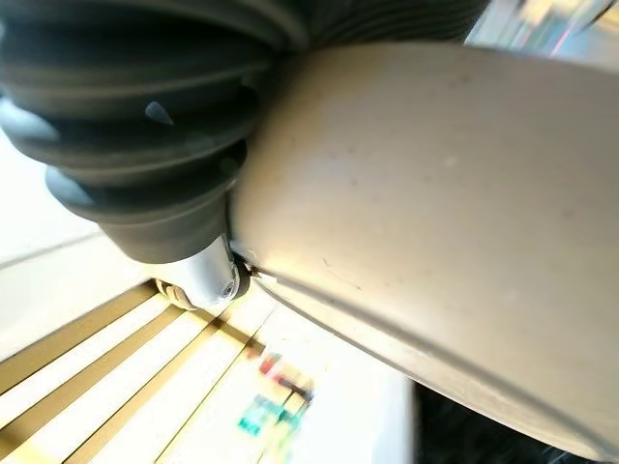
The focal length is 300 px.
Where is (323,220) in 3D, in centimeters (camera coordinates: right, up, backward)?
(0.7, 0.7, -8.5)

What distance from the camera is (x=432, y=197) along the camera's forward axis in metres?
0.066

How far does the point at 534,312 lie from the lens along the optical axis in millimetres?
68

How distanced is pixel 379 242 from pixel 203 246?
5.7 cm

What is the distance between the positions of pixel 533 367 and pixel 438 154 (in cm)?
5.7

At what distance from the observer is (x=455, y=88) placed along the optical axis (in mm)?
55

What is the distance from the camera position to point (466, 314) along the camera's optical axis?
0.075 m

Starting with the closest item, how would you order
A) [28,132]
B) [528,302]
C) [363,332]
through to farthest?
[28,132] < [528,302] < [363,332]

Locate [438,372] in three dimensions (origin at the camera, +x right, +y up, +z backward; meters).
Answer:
(0.043, -0.039, -0.093)

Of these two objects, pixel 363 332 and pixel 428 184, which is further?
pixel 363 332

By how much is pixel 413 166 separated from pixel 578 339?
0.168ft

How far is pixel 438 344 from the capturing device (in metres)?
0.083

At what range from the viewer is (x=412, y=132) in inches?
2.49

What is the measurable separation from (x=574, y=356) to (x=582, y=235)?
2.9 centimetres

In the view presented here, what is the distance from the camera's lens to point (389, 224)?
0.245 ft

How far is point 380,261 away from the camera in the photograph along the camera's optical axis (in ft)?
0.263

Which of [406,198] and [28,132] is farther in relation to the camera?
[406,198]

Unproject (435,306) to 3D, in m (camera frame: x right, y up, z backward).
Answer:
(0.035, -0.016, -0.078)

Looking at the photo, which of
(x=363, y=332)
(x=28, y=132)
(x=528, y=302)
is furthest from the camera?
(x=363, y=332)

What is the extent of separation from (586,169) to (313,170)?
2.08 inches

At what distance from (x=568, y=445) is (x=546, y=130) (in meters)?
0.103

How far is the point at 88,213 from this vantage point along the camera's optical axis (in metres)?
0.077
